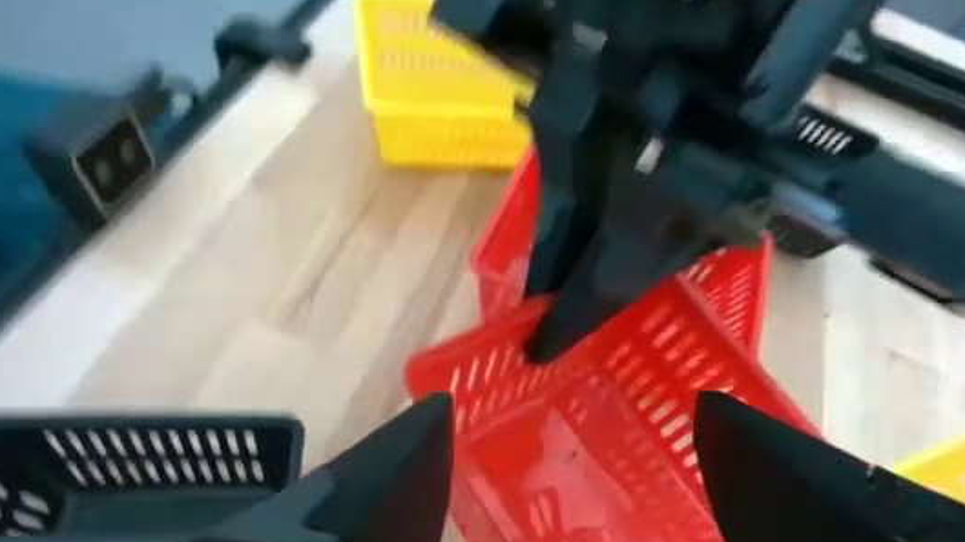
Gripper fixed: must the top red perforated plastic basket at pixel (726, 276) move left to align with it? Yes.
The top red perforated plastic basket at pixel (726, 276) is where the yellow basket at pixel (447, 119) has to end up. Which way does it move, left or right? Right.
up or down in the image to move the gripper away from the yellow basket at pixel (447, 119)? Down.
